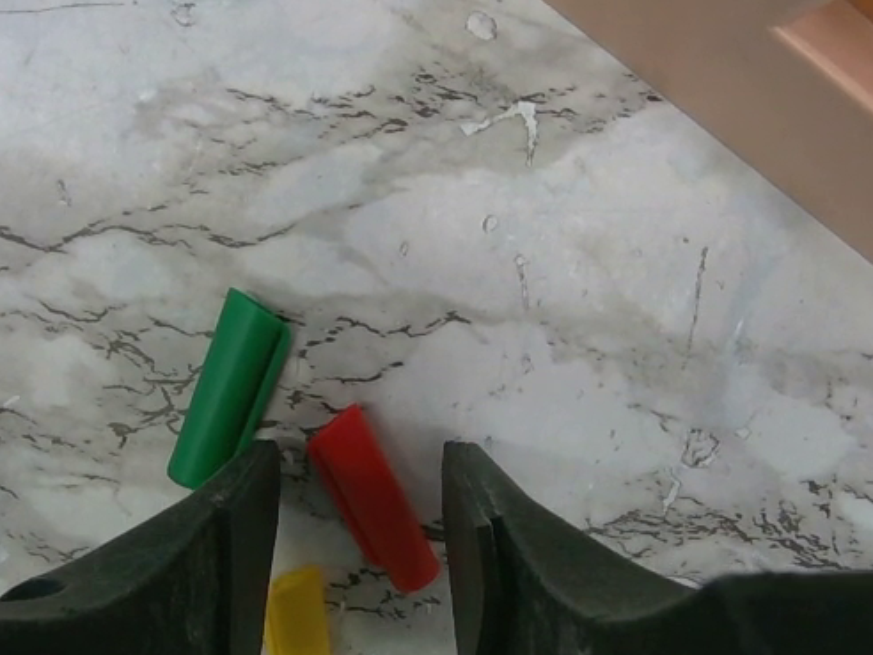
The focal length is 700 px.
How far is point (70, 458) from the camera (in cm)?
15.2
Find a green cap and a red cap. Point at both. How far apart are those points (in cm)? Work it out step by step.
Green cap: at (251, 343), depth ~ 14.0 cm
Red cap: at (345, 453), depth ~ 14.3 cm
Gap across the image ~ 2.9 cm
Depth gap = 14.3 - 14.0 = 0.3 cm
Total distance = sqrt(gap across the image**2 + depth gap**2) = sqrt(2.9**2 + 0.3**2) = 2.9 cm
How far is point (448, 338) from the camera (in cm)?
15.0
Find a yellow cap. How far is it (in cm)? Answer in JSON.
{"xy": [297, 641], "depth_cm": 15.0}
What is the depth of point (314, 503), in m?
0.155
